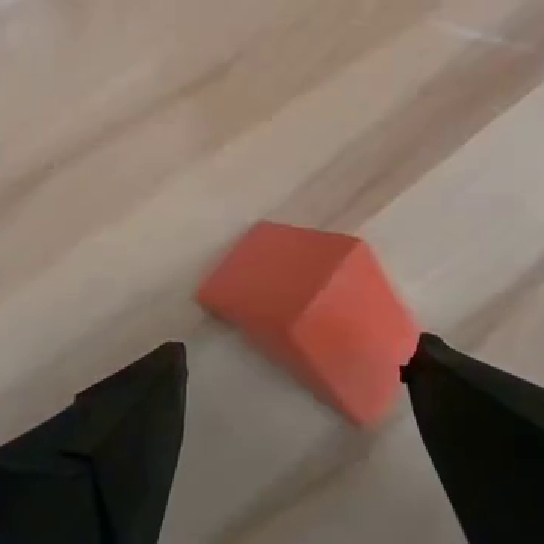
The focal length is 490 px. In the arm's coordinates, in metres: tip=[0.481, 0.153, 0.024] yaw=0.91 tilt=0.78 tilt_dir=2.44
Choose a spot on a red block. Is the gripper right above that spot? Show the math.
Red block: at (316, 316)
Spot straight below the gripper: (299, 358)
Error right in the image ≈ 0.003 m
Error up in the image ≈ 0.007 m
Image right, in the arm's axes = (cos(yaw), sin(yaw)) = (cos(0.91), sin(0.91)) = (0.614, 0.790)
Image up, in the arm's axes = (-sin(yaw), cos(yaw)) = (-0.790, 0.614)
Move = error right × image right + error up × image up = 0.003 × (0.614, 0.790) + 0.007 × (-0.790, 0.614) = (-0.004, 0.007) m
Goal = tip + move = (0.481, 0.153) + (-0.004, 0.007) = (0.477, 0.160) m
Length of the move = √((-0.004)² + 0.007²) = 0.008 m
Lined up (within 0.02 m)? 0.008 < 0.02, so yes
